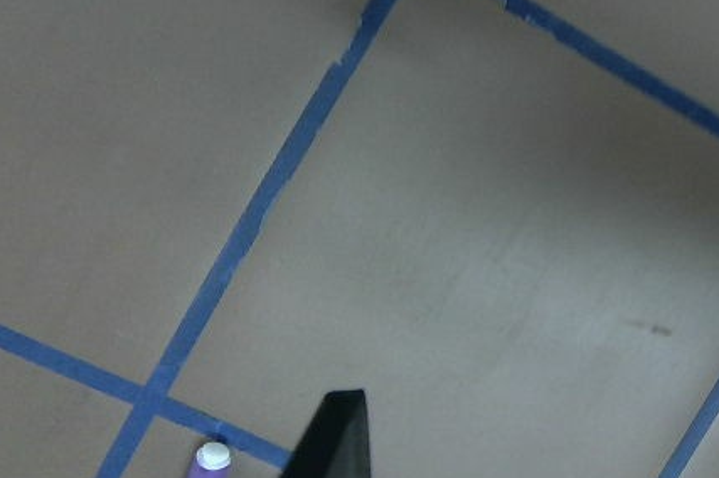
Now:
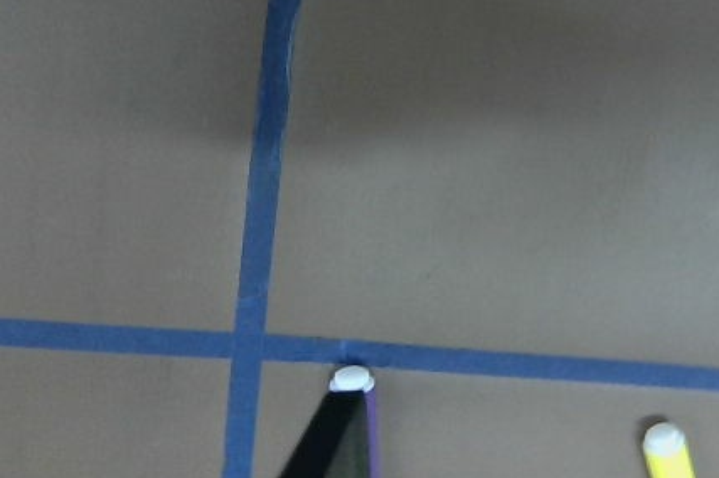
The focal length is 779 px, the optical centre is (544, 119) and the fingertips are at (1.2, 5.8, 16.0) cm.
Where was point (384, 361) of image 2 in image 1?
[243, 447]
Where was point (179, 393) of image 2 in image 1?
[84, 417]
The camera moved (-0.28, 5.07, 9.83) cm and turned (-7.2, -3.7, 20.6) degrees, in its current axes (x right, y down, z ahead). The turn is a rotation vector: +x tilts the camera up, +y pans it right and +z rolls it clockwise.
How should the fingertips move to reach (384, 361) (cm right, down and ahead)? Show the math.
In image 1: (243, 447)
Lens distortion: small
Corrected for the turn = (243, 447) rotated by (7.2, 3.7, -20.6) degrees = (420, 404)
Parallax in y = 404 − 361 = 43 px
Pixels from centre = 404 − 119 = 285 px
Depth = (focal length × move down − pixels from centre × move ahead) ÷ parallax = (779 × 5.07 − 285 × 9.83) ÷ 43 = (3949.53 − 2801.55) ÷ 43 = 1147.98 ÷ 43 = 26.7 cm
Right of the camera = (x − centre x) × depth ÷ focal length = (384 − 544) × 26.7 ÷ 779 = -5.5 cm
Down from the camera = (y − centre y) × depth ÷ focal length = (361 − 119) × 26.7 ÷ 779 = 8.3 cm
Offset = (right, down, depth) − fingertips = (-5.5, 8.3, 26.7) − (1.2, 5.8, 16.0) = (-6.7, 2.5, 10.7) cm
If I closed now, would that point be between the fingertips? no
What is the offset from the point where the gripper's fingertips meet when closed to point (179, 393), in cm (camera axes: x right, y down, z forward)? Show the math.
In image 1: (84, 417)
Lens distortion: small
Corrected for the turn = (84, 417) rotated by (7.2, 3.7, -20.6) degrees = (274, 425)
Parallax in x = 274 − 179 = 95 px
Pixels from centre = 274 − 544 = -270 px
Depth = (focal length × move right − pixels from centre × move ahead) ÷ parallax = (779 × (-0.28) − (-270) × 9.83) ÷ 95 = (-218.12 − (-2654.1)) ÷ 95 = 2435.98 ÷ 95 = 25.6 cm
Right of the camera = (x − centre x) × depth ÷ focal length = (179 − 544) × 25.6 ÷ 779 = -12.0 cm
Down from the camera = (y − centre y) × depth ÷ focal length = (393 − 119) × 25.6 ÷ 779 = 9.0 cm
Offset = (right, down, depth) − fingertips = (-12.0, 9.0, 25.6) − (1.2, 5.8, 16.0) = (-13.2, 3.2, 9.6) cm
If I closed now, would that point be between the fingertips? no
